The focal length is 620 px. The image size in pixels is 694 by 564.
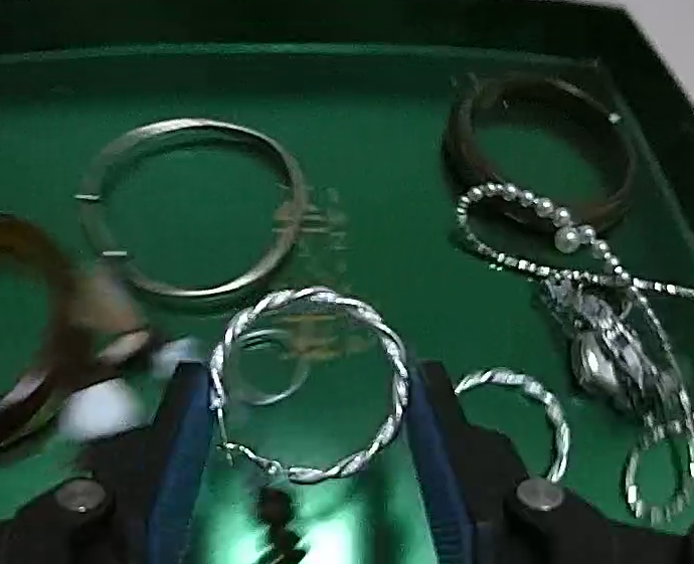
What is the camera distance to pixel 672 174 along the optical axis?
21.8 centimetres

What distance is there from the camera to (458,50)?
0.247 m

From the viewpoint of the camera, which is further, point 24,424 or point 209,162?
point 209,162

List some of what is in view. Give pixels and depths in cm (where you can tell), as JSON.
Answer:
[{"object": "small open silver hoop", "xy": [521, 423]}, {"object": "darker bangle", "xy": [541, 152]}, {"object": "twisted silver bangle", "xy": [315, 388]}, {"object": "plain silver bangle", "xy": [194, 207]}, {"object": "white bead", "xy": [104, 408], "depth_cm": 14.1}]

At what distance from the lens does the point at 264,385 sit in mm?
161

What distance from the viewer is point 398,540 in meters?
0.143

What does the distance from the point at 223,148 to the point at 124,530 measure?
0.151m

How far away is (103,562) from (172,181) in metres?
0.143

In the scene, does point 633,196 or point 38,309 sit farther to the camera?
point 633,196

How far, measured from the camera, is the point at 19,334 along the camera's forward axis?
156 millimetres

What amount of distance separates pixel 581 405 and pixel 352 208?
9.4 cm

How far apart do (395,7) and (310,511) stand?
188 millimetres

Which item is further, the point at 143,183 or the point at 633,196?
the point at 633,196

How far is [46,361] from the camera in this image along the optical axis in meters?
0.143

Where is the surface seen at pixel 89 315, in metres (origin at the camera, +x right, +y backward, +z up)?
(-0.067, -0.152, -0.010)

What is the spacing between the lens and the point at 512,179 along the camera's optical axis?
0.211 metres

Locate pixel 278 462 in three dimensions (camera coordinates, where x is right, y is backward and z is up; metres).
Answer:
(-0.017, -0.150, -0.046)

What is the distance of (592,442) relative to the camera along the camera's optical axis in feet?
0.534
